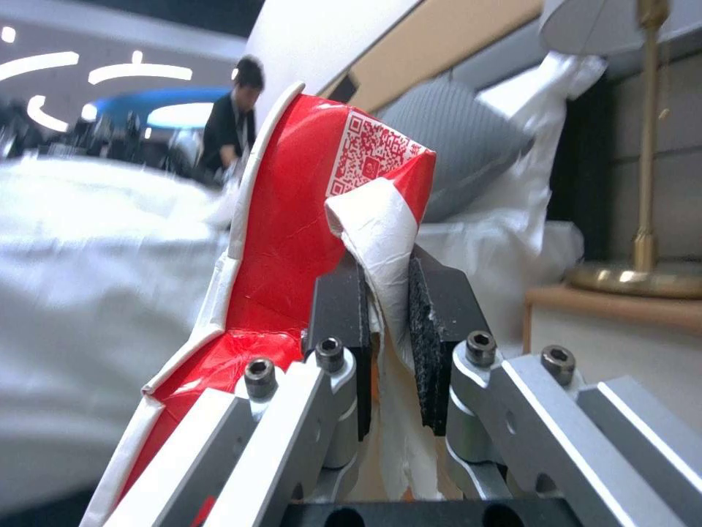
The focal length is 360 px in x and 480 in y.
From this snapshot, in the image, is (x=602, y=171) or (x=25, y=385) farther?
(x=602, y=171)

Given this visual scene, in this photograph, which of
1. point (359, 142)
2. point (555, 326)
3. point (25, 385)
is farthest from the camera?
point (555, 326)

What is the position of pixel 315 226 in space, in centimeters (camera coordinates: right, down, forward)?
(-1.6, -1.2, 15.4)

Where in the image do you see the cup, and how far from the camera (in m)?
(293, 220), 0.157 m

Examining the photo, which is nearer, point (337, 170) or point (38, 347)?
point (337, 170)

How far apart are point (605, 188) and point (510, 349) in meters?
0.377

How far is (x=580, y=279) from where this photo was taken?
0.616 metres

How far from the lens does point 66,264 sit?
374 mm

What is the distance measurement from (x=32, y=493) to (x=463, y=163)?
69.7 centimetres

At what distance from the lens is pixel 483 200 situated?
0.713 meters

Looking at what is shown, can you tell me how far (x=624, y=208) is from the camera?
777 mm

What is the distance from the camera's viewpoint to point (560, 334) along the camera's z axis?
23.60 inches

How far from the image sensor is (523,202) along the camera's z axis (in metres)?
0.709

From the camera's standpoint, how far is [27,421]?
372 mm

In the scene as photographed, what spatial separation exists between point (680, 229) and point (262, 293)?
0.881 meters

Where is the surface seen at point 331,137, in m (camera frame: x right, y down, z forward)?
(-0.009, -0.041, 0.155)

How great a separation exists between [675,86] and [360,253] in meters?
0.878

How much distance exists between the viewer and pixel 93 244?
38.7 cm
